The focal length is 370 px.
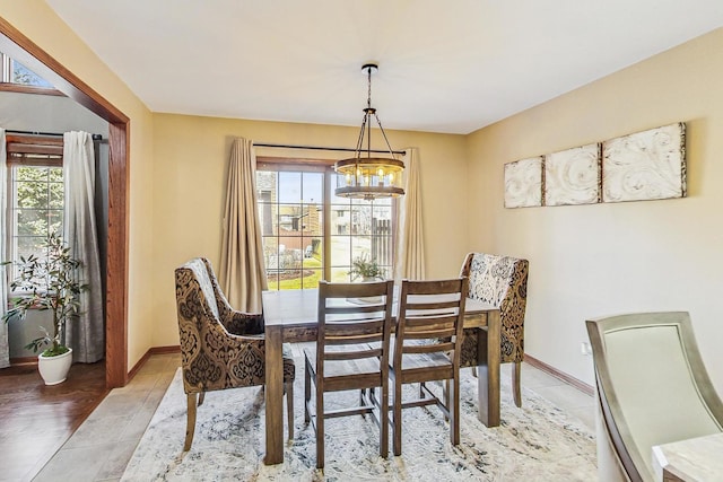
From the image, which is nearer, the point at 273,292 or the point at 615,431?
the point at 615,431

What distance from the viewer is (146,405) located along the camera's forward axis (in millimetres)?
2809

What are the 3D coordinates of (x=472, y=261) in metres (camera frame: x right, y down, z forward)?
(0.98, 0.18, 3.30)

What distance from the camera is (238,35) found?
231 centimetres

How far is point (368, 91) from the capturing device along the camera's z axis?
3158 mm

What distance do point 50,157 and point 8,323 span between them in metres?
1.58

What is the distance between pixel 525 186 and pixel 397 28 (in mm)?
2189

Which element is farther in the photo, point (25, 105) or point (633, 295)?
point (25, 105)

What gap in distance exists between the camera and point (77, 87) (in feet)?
7.77

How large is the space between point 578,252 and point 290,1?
286 centimetres

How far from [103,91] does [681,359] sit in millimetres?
3627

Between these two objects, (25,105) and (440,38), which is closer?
(440,38)

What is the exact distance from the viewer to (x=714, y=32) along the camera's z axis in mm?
2229

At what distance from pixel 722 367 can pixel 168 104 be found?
185 inches

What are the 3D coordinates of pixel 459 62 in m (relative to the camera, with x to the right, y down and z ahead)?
(0.70, -1.28, 2.69)

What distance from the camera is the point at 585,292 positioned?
3111mm

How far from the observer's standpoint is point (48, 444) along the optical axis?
7.59 ft

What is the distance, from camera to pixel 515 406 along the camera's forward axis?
2791 mm

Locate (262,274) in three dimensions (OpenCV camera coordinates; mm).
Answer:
(-1063, 364, 4023)

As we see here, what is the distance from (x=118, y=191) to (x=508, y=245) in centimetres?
375

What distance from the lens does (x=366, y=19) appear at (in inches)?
84.3

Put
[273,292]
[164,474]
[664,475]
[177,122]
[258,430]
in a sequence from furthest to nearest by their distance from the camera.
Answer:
1. [177,122]
2. [273,292]
3. [258,430]
4. [164,474]
5. [664,475]

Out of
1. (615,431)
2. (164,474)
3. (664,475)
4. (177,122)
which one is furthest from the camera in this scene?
(177,122)
